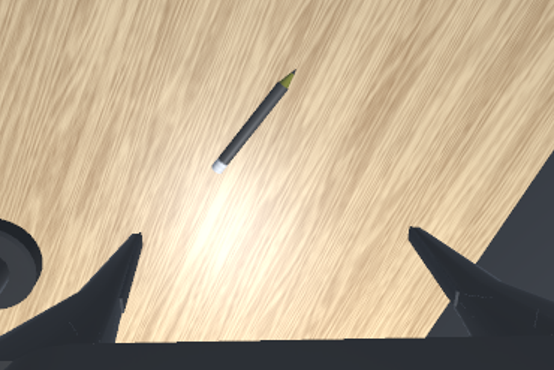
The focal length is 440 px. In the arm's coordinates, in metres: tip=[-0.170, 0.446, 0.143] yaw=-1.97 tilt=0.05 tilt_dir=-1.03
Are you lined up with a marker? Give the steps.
Marker: pixel (252, 123)
Spot straight below the gripper: (234, 87)
Gap right in the image: about 0.015 m
Gap up in the image: about -0.030 m
Image right, in the arm's axes = (cos(yaw), sin(yaw)) = (cos(-1.97), sin(-1.97)) = (-0.389, -0.921)
Image up, in the arm's axes = (-sin(yaw), cos(yaw)) = (0.921, -0.389)
Move = gap right * image right + gap up * image up = 0.015 * (-0.389, -0.921) + (-0.030) * (0.921, -0.389) = (-0.033, -0.002) m
Target = tip + move = (-0.170, 0.446) + (-0.033, -0.002) = (-0.203, 0.444) m
Length of the move = sqrt((-0.033)^2 + (-0.002)^2) = 0.033 m
Lined up (within 0.02 m)? 0.033 >= 0.02, so no
